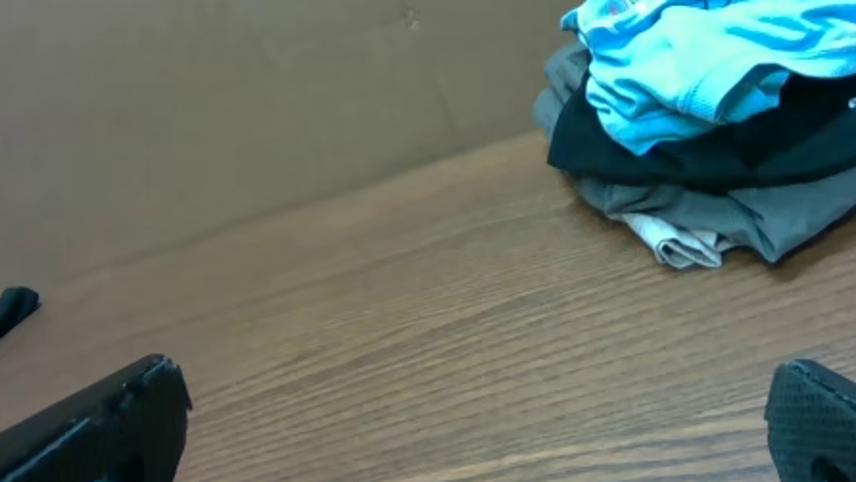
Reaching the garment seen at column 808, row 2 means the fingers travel 19 centimeters to the right, 1 centimeter up and 29 centimeters forward.
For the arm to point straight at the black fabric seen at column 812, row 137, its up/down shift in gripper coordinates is 6 centimeters down.
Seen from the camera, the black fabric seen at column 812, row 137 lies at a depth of 34 centimeters.
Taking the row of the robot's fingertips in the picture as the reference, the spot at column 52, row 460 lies below it.
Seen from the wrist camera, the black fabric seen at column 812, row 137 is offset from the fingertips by 19 centimeters to the right.
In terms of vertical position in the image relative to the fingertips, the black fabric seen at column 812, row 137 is further up.
